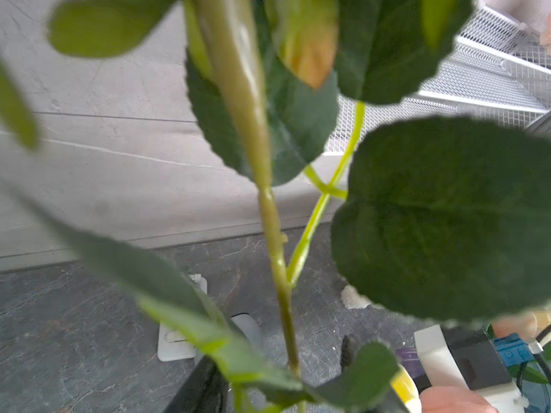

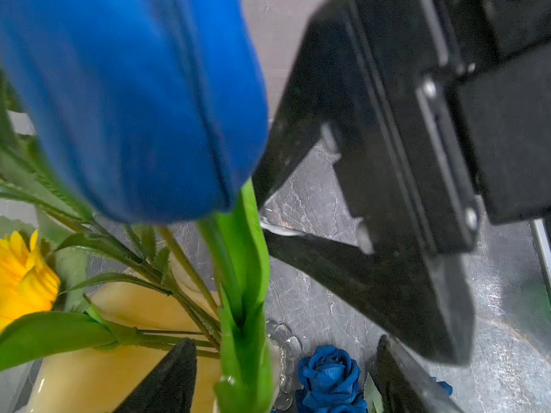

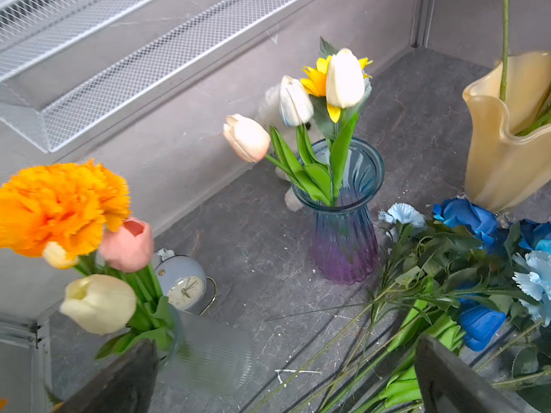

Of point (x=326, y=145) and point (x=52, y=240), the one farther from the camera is point (x=326, y=145).
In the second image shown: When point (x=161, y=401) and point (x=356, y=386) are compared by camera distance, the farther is point (x=356, y=386).
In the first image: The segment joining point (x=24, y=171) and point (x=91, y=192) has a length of 69 millimetres.
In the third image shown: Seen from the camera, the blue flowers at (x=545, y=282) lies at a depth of 270 millimetres.
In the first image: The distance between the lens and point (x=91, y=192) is 367 millimetres.
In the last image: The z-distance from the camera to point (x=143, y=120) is 500 millimetres.
